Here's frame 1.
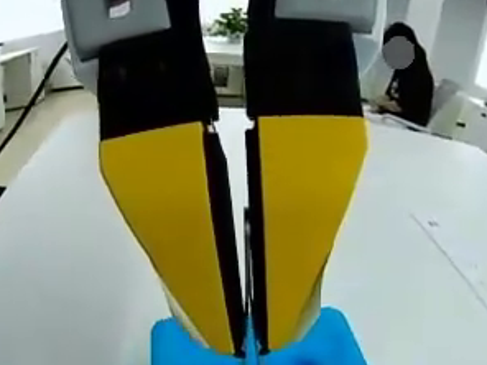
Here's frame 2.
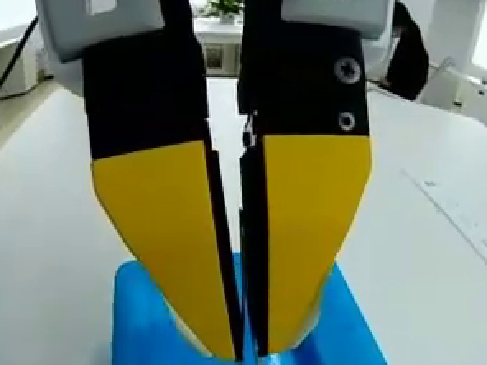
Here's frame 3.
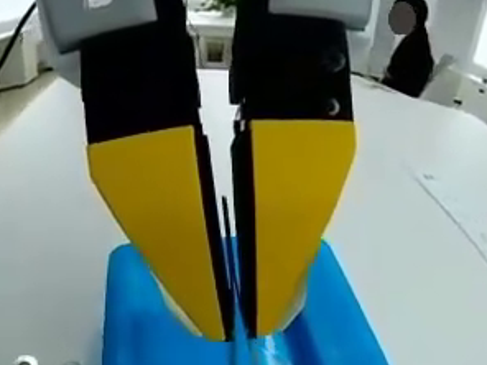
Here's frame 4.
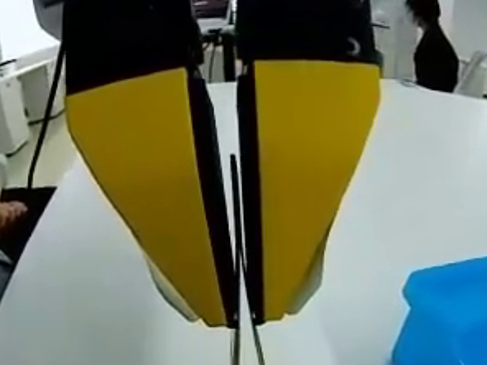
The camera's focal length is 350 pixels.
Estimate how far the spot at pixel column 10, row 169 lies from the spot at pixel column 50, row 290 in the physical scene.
115.0in
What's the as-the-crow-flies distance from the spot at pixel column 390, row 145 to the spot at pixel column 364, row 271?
10.0in
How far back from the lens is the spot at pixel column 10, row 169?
97.6in
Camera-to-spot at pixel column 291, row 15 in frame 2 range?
2.5in
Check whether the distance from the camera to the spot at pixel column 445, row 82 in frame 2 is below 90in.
no
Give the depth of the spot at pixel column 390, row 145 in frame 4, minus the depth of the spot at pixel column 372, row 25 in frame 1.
13.5in
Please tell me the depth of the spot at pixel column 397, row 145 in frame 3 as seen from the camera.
20.0in
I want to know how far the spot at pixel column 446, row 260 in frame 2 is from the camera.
11.3in
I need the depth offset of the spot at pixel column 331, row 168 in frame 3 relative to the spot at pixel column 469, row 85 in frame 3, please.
-107.0in
